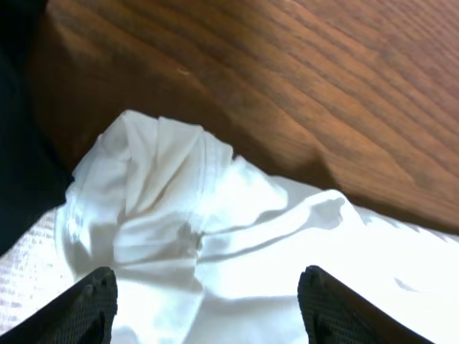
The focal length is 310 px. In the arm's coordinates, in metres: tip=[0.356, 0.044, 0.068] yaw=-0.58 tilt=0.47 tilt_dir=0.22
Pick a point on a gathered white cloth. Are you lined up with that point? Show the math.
Gathered white cloth: at (209, 230)
Going straight down, the gripper lands at: (160, 219)
Offset right in the picture ~ 0.028 m
Offset up in the picture ~ -0.009 m
Picture right, in the arm's axes = (cos(yaw), sin(yaw)) = (cos(-0.58), sin(-0.58)) = (0.836, -0.548)
Picture up, in the arm's axes = (-sin(yaw), cos(yaw)) = (0.548, 0.836)
Move = offset right * picture right + offset up * picture up = 0.028 * (0.836, -0.548) + (-0.009) * (0.548, 0.836) = (0.018, -0.023) m
Target = tip + move = (0.356, 0.044) + (0.018, -0.023) = (0.374, 0.021) m
Distance to move = sqrt(0.018**2 + (-0.023)**2) = 0.029 m
Lined up (within 0.02 m)? 0.029 >= 0.02, so no
